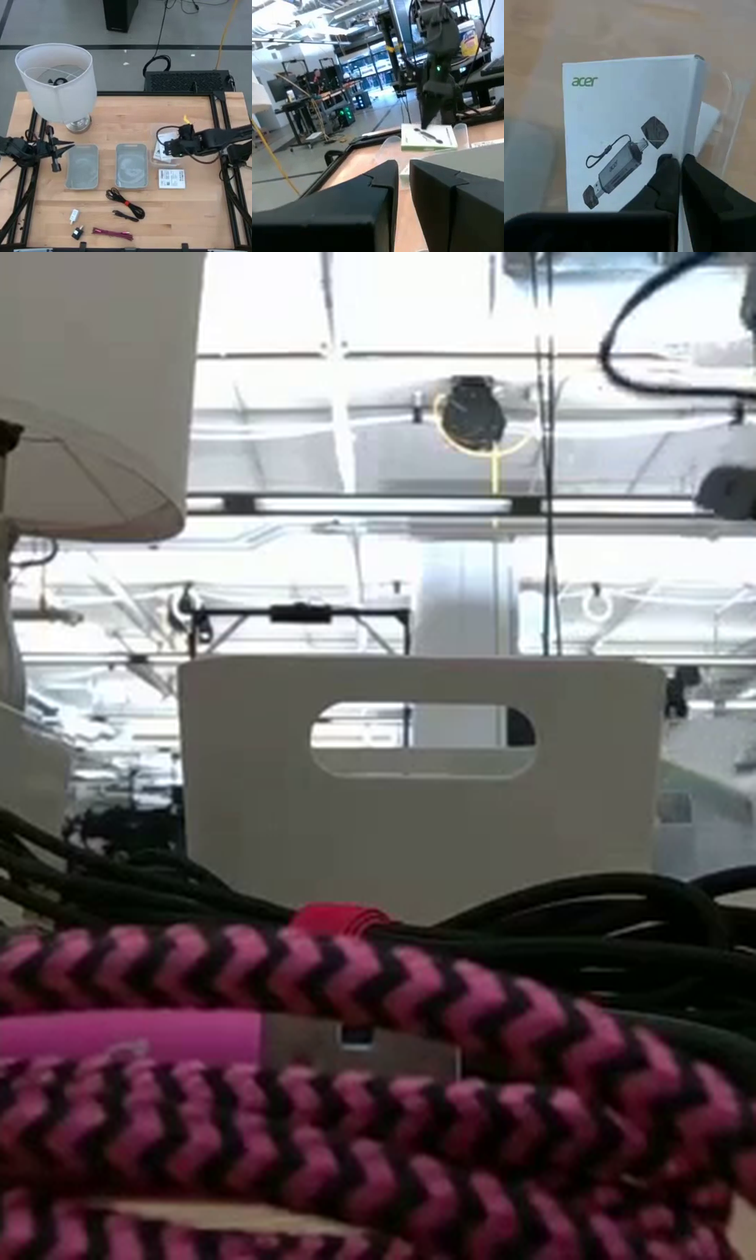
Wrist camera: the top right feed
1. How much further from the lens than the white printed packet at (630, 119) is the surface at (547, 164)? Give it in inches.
4.6 inches
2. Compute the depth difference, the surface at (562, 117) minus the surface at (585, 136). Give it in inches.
4.2 inches
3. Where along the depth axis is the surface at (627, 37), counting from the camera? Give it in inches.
9.2 inches
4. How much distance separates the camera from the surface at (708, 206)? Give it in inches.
2.4 inches
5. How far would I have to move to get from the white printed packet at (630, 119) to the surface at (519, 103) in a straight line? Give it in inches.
7.3 inches
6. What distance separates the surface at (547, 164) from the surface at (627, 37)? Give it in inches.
6.0 inches
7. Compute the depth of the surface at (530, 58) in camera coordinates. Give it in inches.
10.5 inches
